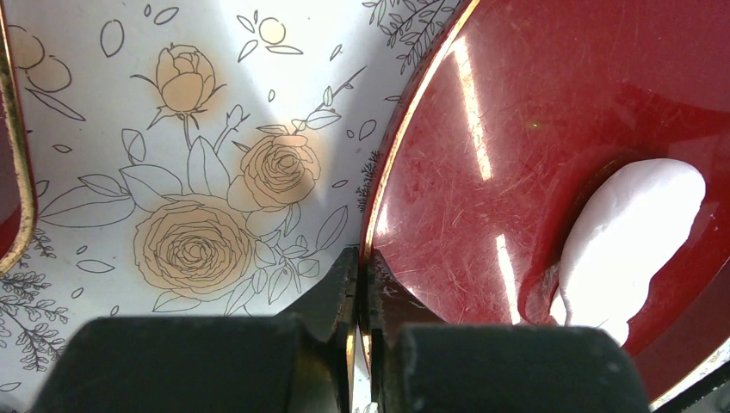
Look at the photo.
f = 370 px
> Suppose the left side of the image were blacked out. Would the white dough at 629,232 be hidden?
no
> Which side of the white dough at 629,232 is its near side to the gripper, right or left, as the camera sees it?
left
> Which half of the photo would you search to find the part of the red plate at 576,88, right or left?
right
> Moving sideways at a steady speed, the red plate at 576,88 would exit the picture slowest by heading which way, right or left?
left
